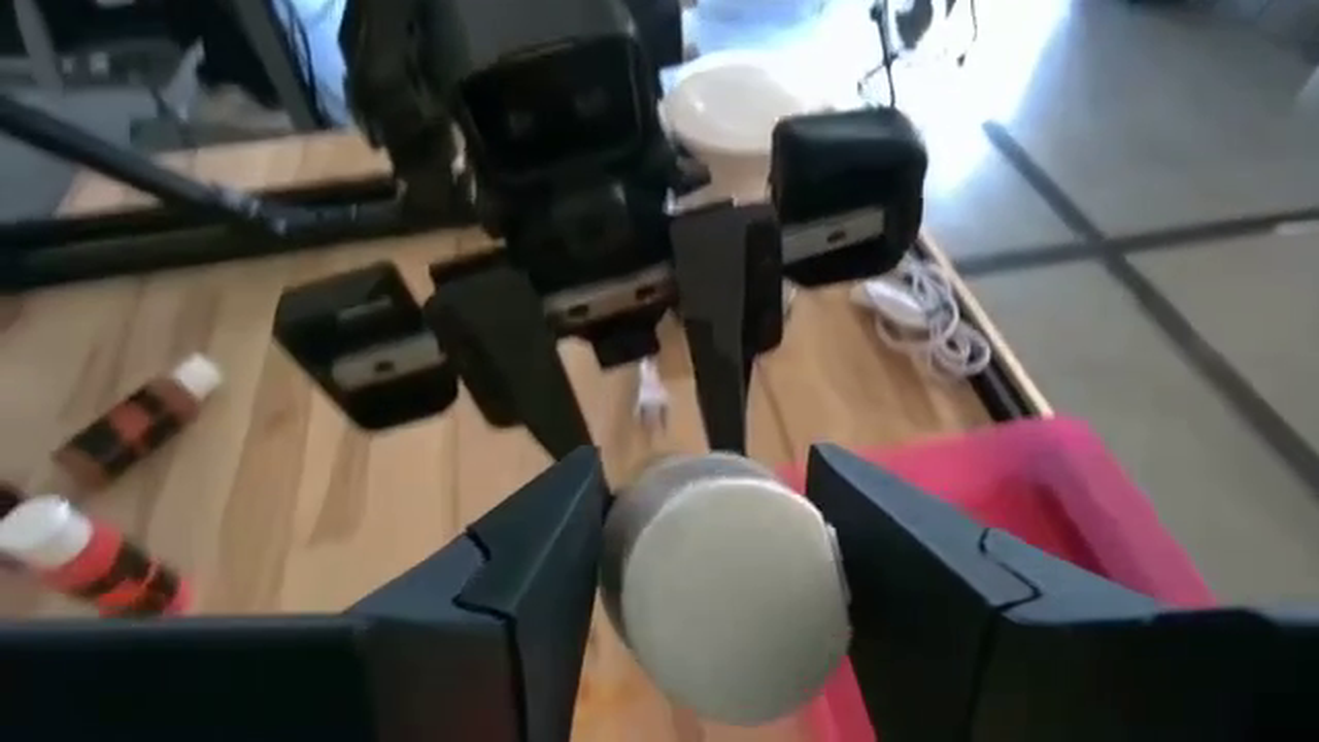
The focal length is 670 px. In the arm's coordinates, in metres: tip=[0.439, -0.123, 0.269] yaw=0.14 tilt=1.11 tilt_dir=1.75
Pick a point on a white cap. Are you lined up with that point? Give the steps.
White cap: at (44, 526)
Going straight down, the gripper lands: below the image
Error right in the image ≈ -0.306 m
Error up in the image ≈ 0.093 m
Image right, in the arm's axes = (cos(yaw), sin(yaw)) = (cos(0.14), sin(0.14)) = (0.990, 0.140)
Image up, in the arm's axes = (-sin(yaw), cos(yaw)) = (-0.140, 0.990)
Move = error right · image right + error up · image up = -0.306 · (0.990, 0.140) + 0.093 · (-0.140, 0.990) = (-0.316, 0.049) m
New position = tip + move = (0.439, -0.123) + (-0.316, 0.049) = (0.123, -0.074) m
Distance to move = √((-0.316)² + 0.049²) = 0.320 m
Lined up (within 0.02 m)? 0.320 ≥ 0.02, so no
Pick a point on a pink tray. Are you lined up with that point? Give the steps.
Pink tray: at (1027, 473)
Going straight down, the gripper lands: below the image
Error right in the image ≈ 0.192 m
Error up in the image ≈ 0.165 m
Image right, in the arm's axes = (cos(yaw), sin(yaw)) = (cos(0.14), sin(0.14)) = (0.990, 0.140)
Image up, in the arm's axes = (-sin(yaw), cos(yaw)) = (-0.140, 0.990)
Move = error right · image right + error up · image up = 0.192 · (0.990, 0.140) + 0.165 · (-0.140, 0.990) = (0.167, 0.190) m
New position = tip + move = (0.439, -0.123) + (0.167, 0.190) = (0.606, 0.067) m
Distance to move = √(0.167² + 0.190²) = 0.253 m
Lined up (within 0.02 m)? 0.253 ≥ 0.02, so no
